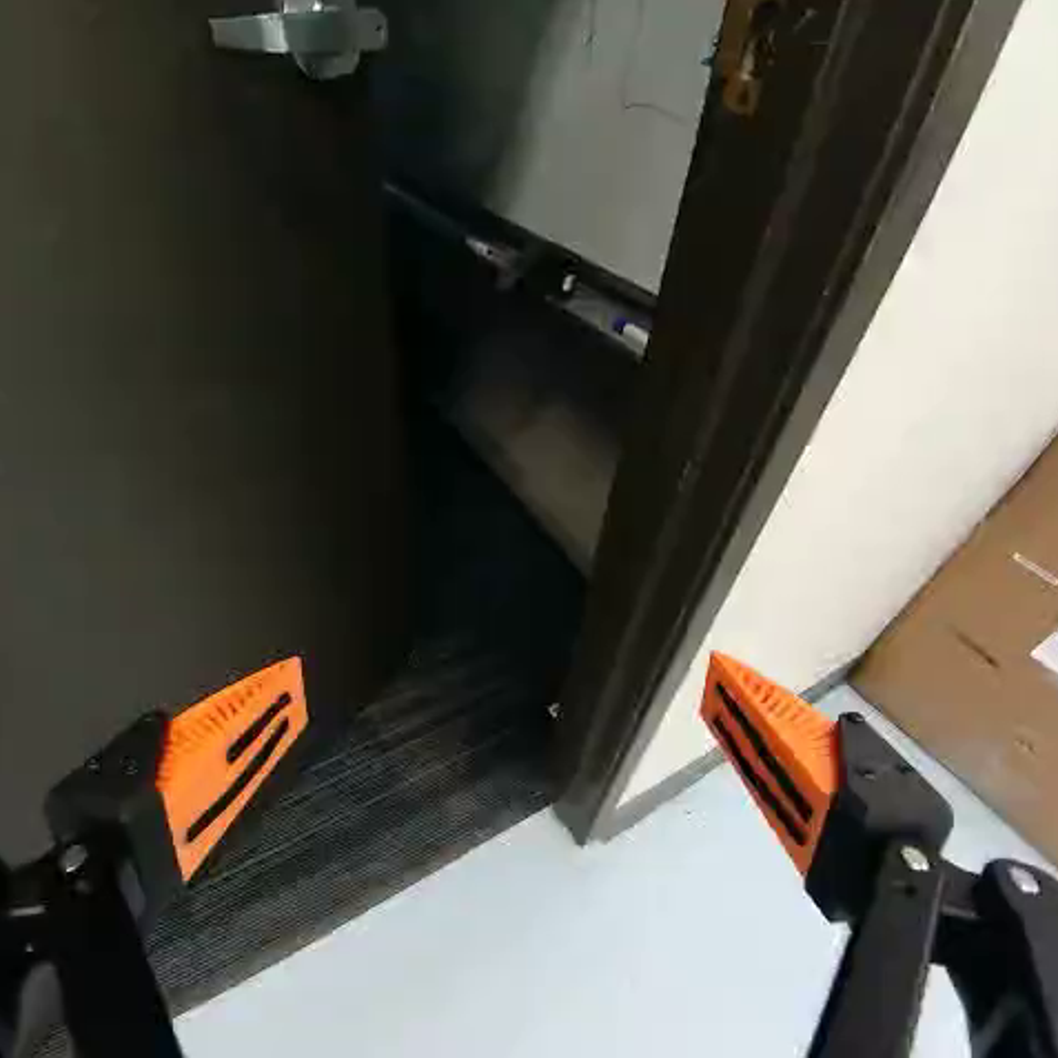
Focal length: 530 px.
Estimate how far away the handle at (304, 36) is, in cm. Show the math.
Actual span ≈ 13.9 cm
Opposite edges: (211, 36), (387, 36)
Apparent span = 387 − 211 = 176 px
Distance = focal length × actual span / apparent span = 530 × 13.9 / 176 = 41.9 cm
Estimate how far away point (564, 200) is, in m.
0.900
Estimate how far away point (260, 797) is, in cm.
93.7
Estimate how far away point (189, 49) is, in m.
0.396
